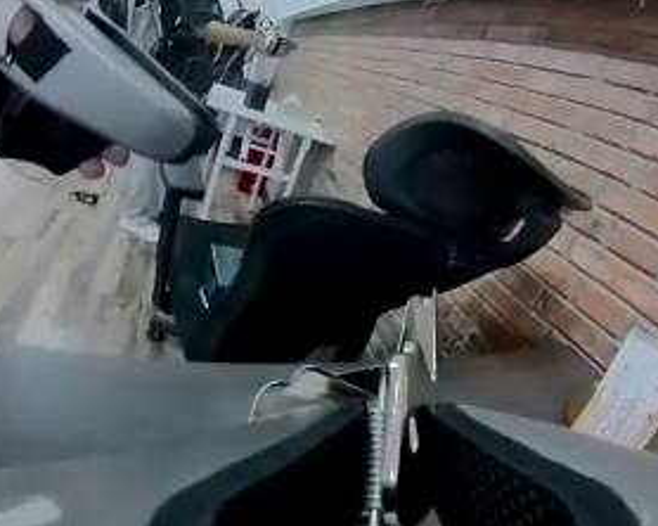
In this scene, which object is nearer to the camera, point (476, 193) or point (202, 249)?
point (476, 193)

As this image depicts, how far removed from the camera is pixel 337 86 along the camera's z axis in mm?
1751

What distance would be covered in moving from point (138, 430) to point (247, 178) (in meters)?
2.39

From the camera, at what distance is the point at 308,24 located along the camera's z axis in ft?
8.57

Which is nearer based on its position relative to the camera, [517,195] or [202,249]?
[517,195]

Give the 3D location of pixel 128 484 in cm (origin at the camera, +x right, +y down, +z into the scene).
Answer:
(-12.7, 13.6, 19.9)

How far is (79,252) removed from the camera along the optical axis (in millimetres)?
1389

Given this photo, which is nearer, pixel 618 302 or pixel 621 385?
pixel 621 385

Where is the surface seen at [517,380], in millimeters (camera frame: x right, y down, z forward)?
(237, 157, 414)

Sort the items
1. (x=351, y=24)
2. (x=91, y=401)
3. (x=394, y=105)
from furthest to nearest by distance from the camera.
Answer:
(x=351, y=24) > (x=394, y=105) > (x=91, y=401)

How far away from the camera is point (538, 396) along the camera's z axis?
15.47 inches

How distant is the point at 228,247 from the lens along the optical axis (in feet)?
3.11

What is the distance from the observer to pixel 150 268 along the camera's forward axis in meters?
1.47

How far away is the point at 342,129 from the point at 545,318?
1.29 meters

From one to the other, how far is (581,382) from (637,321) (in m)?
0.14

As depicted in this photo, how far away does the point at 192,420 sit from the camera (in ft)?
0.84

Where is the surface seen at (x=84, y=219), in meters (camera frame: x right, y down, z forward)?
(-1.161, -0.184, 1.582)

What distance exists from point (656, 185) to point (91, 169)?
696 mm

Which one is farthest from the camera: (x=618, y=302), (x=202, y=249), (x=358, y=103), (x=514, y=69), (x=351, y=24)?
(x=351, y=24)

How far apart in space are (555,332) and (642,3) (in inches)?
26.56

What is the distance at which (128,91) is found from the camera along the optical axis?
0.402 ft

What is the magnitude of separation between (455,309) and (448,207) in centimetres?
48.8

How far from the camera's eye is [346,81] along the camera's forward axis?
1.64 meters
